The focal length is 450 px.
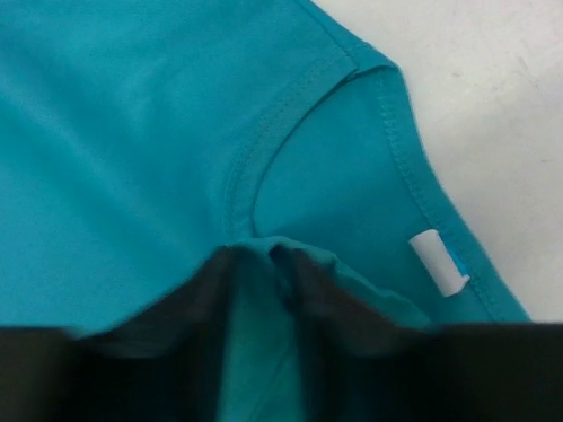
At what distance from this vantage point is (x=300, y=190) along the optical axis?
191 mm

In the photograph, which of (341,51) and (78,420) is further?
(341,51)

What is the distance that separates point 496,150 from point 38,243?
0.669 ft

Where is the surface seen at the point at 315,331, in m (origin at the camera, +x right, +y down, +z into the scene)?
(0.006, 0.021, 0.080)

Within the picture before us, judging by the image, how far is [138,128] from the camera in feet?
0.64

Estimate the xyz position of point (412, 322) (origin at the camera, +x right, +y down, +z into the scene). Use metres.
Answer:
(0.052, 0.044, 0.182)

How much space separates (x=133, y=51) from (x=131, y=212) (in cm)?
7.5

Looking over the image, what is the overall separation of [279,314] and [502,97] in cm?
13.1

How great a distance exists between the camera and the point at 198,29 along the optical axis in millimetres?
197

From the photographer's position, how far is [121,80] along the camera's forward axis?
0.646 ft

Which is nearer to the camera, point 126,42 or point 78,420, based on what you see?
point 78,420

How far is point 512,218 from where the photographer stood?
0.19m

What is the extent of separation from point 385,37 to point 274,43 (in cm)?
4.9

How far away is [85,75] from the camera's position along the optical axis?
0.647 feet

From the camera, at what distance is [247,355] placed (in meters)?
0.17

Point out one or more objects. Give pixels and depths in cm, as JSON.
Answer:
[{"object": "neck label", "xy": [437, 262], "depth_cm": 18.6}]

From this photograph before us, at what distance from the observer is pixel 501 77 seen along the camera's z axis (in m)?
0.19
